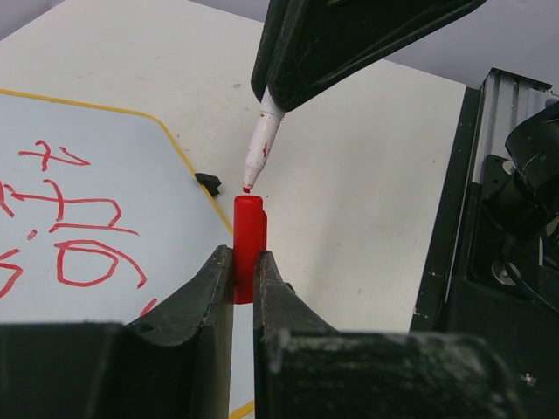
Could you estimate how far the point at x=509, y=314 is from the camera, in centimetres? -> The point at x=509, y=314 sits about 39.3 centimetres away.
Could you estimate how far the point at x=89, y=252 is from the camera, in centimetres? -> The point at x=89, y=252 sits about 27.0 centimetres away.
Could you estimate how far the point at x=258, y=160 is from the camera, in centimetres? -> The point at x=258, y=160 sits about 14.3 centimetres away.
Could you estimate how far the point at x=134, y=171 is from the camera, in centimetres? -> The point at x=134, y=171 sits about 36.5 centimetres away.
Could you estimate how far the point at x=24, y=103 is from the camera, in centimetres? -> The point at x=24, y=103 sits about 34.5 centimetres away.
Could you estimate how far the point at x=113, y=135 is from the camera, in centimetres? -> The point at x=113, y=135 sits about 38.7 centimetres away.
